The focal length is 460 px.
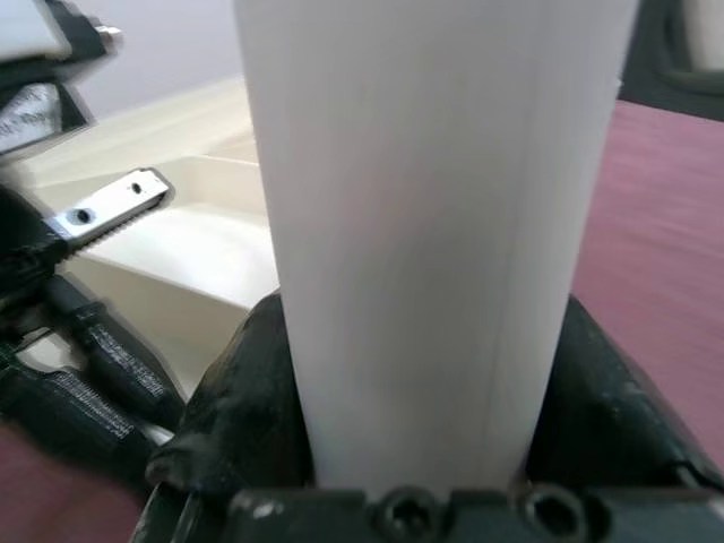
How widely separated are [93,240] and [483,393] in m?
0.140

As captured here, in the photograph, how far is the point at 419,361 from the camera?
54 mm

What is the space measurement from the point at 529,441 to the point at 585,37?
0.170 ft

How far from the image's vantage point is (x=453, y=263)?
0.055m

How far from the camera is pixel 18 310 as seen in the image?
130 millimetres

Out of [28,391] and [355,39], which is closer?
[355,39]

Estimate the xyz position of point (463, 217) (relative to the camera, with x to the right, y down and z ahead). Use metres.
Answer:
(0.012, -0.006, 0.056)

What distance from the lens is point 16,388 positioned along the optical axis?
4.65 inches

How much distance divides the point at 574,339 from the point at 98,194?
0.508 feet

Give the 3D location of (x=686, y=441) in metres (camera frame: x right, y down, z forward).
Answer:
(0.039, 0.021, 0.055)

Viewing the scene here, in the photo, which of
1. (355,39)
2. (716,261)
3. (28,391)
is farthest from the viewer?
(716,261)

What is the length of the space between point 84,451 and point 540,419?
109 millimetres

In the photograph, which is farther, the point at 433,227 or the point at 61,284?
the point at 61,284

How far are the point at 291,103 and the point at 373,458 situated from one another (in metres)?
0.047

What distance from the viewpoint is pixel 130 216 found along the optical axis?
15.9cm

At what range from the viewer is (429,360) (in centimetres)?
5.4

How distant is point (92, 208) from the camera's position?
15.1 cm

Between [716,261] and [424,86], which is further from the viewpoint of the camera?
[716,261]

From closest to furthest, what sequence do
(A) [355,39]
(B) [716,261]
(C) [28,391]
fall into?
(A) [355,39] → (C) [28,391] → (B) [716,261]

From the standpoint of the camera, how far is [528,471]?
0.066 metres

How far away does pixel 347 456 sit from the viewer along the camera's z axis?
63 mm

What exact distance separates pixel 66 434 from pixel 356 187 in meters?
0.108

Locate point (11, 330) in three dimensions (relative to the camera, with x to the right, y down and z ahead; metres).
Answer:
(-0.101, 0.019, 0.130)
